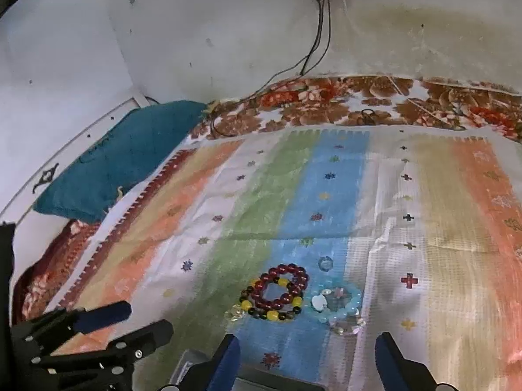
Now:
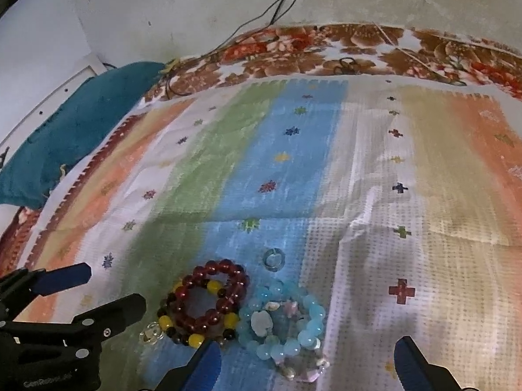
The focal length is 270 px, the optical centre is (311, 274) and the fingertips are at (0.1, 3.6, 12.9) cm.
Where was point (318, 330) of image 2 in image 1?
[357, 303]
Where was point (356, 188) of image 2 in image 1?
[379, 218]
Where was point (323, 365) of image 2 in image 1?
[362, 323]
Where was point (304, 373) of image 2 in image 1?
[349, 329]
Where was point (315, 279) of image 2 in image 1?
[354, 275]
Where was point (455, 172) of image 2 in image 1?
[449, 205]
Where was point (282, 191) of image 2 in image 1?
[327, 220]
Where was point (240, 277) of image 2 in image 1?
[303, 274]
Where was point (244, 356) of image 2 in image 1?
[308, 323]
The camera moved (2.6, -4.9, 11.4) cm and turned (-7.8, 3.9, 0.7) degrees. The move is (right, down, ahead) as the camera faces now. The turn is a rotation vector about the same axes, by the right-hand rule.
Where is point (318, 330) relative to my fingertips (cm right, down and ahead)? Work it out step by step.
In image 1: (357, 303)
Lens distortion: small
Corrected for the turn = (357, 303) rotated by (7.8, -3.9, -0.7) degrees = (338, 266)
Disparity in y = 266 - 330 = -64 px
Pixels from centre = 266 - 274 = -8 px
Depth = (focal length × move down - pixels from centre × move ahead) / disparity = (270 × (-4.9) - (-8) × 11.4) / (-64) = (-1323 - (-91.2)) / (-64) = -1231.8 / (-64) = 19.2 cm
Right of the camera = (x - centre x) × depth / focal length = (318 - 311) × 19.2 / 270 = 0.5 cm
Down from the camera = (y - centre y) × depth / focal length = (330 - 274) × 19.2 / 270 = 4.0 cm
From the fingertips = (right, down, depth) - fingertips = (0.5, 4.0, 19.2) - (0.1, 3.6, 12.9) = (0.4, 0.4, 6.3) cm
Between the fingers? no
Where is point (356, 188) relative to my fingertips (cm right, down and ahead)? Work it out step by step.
In image 1: (379, 218)
Lens distortion: small
Corrected for the turn = (379, 218) rotated by (7.8, -3.9, -0.7) degrees = (361, 179)
Disparity in y = 179 - 188 = -9 px, too small to triangulate
Estimated depth ≈ 26.0 cm
Right of the camera ≈ 4.5 cm
Down from the camera ≈ -8.7 cm
From the fingertips = (right, down, depth) - fingertips = (4.5, -8.7, 26.0) - (0.1, 3.6, 12.9) = (4.4, -12.3, 13.1) cm
Between the fingers? no
